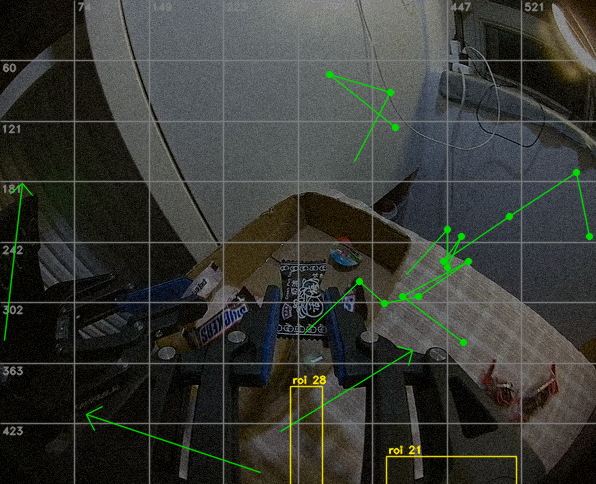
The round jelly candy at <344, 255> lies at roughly 271 mm from the camera.
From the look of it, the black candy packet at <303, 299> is 123 mm from the camera.
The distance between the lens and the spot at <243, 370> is 66 mm.
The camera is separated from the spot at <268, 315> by 94 mm.
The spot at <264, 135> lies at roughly 283 mm from the camera.
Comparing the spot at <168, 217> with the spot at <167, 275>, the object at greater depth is the spot at <167, 275>.
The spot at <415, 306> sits 230 mm from the camera.
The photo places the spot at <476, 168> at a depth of 476 mm.
